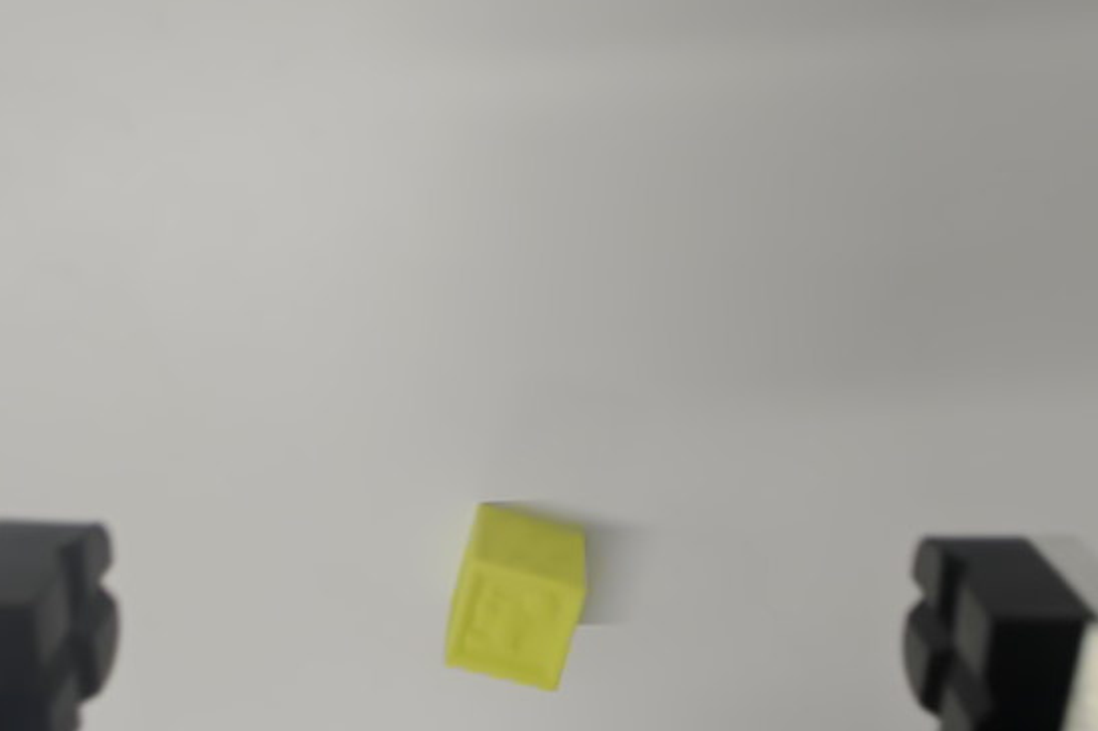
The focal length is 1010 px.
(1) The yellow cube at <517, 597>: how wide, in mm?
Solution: That'd be about 58 millimetres.
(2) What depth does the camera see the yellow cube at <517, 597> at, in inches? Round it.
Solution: I'd estimate 18 inches.
